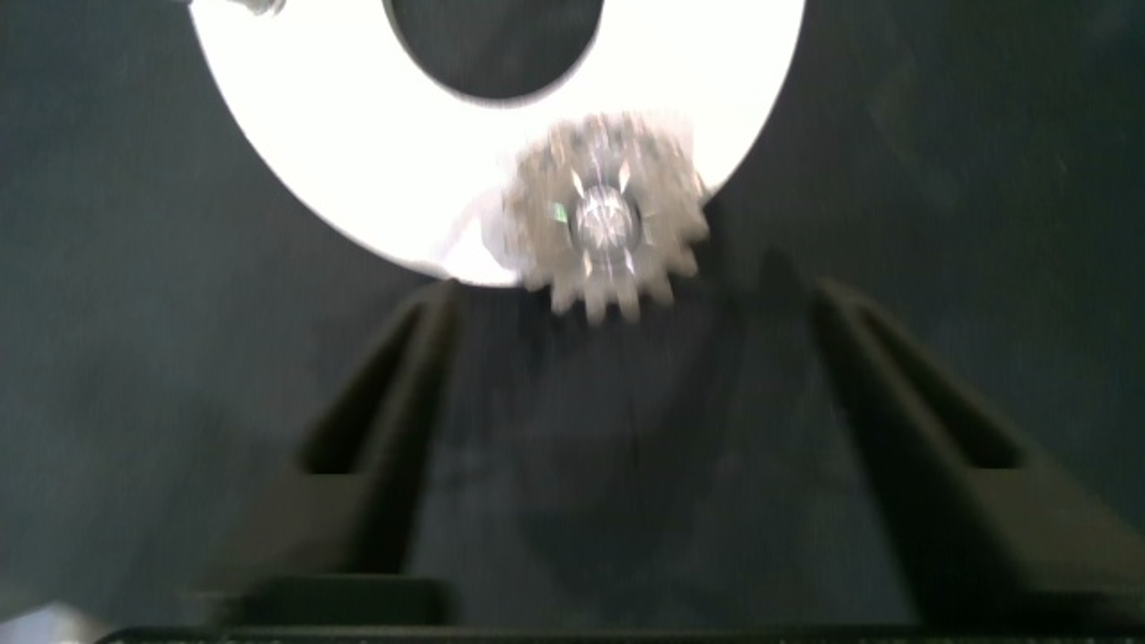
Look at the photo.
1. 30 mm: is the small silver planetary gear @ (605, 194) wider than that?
yes
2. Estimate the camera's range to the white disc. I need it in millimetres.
about 142 mm
